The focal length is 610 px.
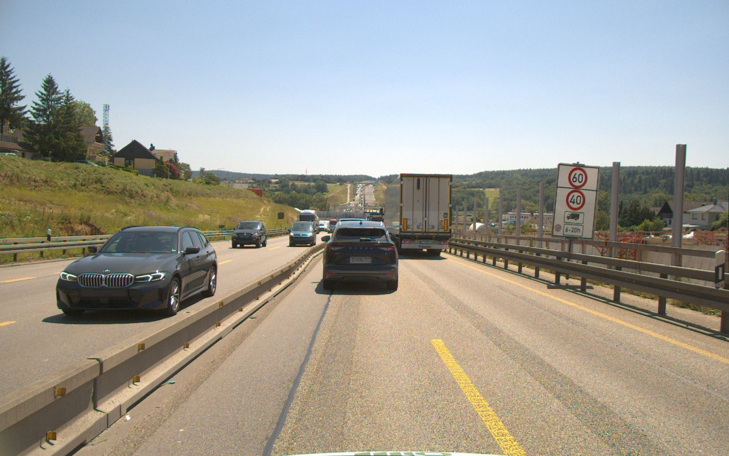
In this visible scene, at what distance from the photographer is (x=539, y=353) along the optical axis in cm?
754

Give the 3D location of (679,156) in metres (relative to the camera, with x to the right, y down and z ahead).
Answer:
(10.01, -2.09, 19.85)

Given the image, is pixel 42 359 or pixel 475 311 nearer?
pixel 42 359

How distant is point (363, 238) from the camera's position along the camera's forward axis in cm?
1376

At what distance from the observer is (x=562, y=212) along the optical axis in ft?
57.0

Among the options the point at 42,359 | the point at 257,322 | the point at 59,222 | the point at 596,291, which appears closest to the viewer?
the point at 42,359

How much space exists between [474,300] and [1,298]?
9762mm

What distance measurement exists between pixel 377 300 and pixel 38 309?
6.35m

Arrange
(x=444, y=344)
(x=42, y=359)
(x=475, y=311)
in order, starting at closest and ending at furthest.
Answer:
1. (x=42, y=359)
2. (x=444, y=344)
3. (x=475, y=311)

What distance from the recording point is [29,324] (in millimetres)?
9376

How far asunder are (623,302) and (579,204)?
4.84 metres

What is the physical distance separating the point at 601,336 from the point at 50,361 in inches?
282

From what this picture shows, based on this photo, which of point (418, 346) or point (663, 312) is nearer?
point (418, 346)

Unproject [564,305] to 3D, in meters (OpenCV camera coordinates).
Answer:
(3.92, 1.57, 12.40)

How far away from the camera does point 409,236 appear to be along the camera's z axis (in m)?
30.4

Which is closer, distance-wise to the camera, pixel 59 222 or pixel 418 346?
pixel 418 346

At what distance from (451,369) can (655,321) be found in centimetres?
554

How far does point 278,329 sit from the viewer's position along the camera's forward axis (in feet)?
29.5

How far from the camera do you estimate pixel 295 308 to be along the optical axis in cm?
1128

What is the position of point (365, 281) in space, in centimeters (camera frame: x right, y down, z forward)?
(-11, 122, 1387)

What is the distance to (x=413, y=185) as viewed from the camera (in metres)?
30.2

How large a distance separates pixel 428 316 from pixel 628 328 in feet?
10.4

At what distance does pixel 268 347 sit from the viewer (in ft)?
25.3
